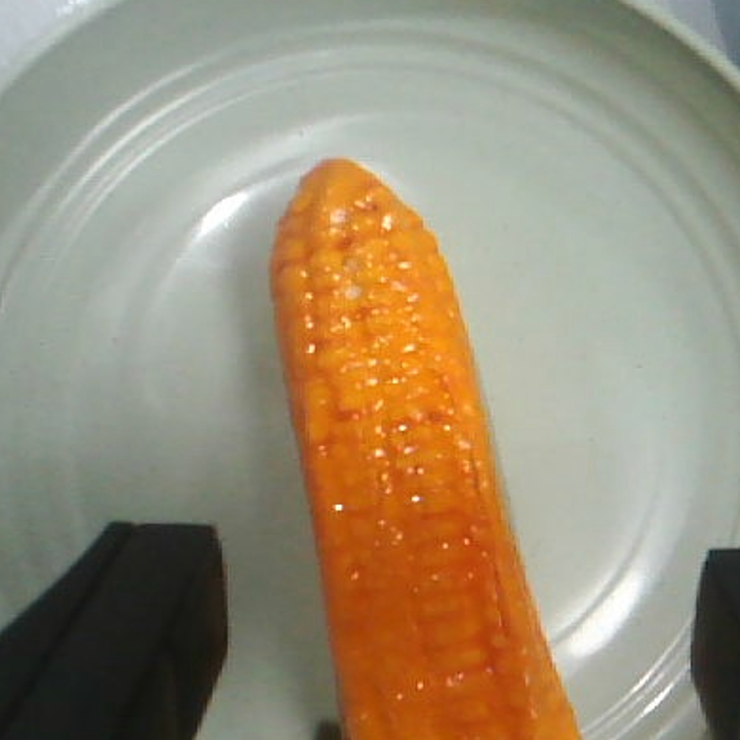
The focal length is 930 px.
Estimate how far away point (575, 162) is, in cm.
21.2
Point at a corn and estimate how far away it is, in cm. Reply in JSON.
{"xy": [458, 718], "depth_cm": 15.5}
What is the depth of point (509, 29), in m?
0.208
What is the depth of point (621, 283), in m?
0.210
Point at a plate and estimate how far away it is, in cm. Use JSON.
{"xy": [71, 367], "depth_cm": 19.0}
